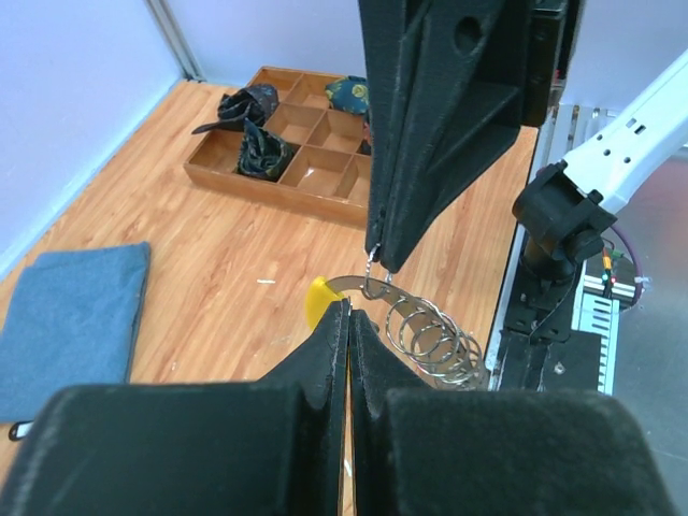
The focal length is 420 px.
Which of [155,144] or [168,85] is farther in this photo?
[168,85]

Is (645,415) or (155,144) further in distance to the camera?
(155,144)

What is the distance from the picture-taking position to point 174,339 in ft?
1.788

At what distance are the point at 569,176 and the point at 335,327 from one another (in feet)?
1.227

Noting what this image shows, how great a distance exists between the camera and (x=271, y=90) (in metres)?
0.676

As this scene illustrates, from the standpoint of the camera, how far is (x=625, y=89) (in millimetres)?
630

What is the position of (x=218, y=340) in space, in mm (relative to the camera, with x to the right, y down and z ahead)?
(-168, 100, 535)

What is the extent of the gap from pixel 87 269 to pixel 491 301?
0.561 meters

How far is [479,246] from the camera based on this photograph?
556 mm

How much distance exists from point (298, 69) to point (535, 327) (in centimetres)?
63.5

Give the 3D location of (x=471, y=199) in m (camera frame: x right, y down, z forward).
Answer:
(0.173, -0.089, 0.600)

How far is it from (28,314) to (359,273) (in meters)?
0.464

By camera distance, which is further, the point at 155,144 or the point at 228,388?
the point at 155,144

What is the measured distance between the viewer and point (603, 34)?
1.904 ft

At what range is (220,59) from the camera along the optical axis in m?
0.863

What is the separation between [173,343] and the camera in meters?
0.542

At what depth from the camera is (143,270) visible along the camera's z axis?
1.943 feet
